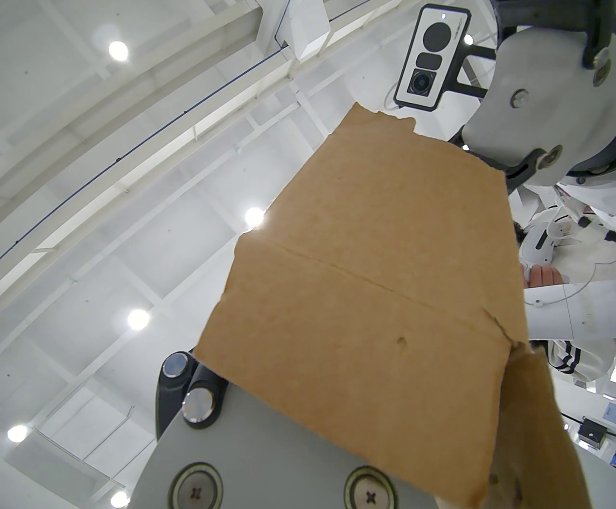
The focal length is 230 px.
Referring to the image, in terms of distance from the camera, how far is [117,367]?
3.134 metres

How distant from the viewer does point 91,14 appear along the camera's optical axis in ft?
7.479

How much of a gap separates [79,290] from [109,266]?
0.470 meters

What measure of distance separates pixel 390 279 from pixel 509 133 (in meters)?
0.107

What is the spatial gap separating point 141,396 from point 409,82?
4.489 meters

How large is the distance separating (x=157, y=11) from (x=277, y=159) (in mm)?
2198

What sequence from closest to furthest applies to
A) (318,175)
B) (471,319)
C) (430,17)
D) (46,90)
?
1. (471,319)
2. (318,175)
3. (430,17)
4. (46,90)

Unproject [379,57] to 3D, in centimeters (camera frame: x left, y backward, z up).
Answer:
(-133.7, -331.9, 293.4)

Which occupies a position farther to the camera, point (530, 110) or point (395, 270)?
point (530, 110)

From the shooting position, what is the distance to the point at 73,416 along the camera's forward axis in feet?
9.750

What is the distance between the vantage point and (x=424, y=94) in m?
0.170

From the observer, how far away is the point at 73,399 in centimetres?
295.6

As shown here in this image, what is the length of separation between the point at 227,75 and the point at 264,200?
5.558 feet

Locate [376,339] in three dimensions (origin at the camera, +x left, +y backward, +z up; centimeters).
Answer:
(-2.2, -6.1, -2.5)

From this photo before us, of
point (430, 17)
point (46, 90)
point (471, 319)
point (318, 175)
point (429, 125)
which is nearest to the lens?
point (471, 319)

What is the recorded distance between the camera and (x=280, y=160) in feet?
11.038

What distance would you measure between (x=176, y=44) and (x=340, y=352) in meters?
3.500

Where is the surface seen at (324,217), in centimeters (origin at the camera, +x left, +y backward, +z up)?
(-1.0, -8.0, 1.1)

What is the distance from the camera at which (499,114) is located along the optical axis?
10.4 centimetres

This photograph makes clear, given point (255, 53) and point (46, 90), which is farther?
point (255, 53)

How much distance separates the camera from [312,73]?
3145 millimetres

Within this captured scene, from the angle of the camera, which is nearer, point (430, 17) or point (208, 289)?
point (430, 17)

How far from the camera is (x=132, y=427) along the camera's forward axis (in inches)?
127.28
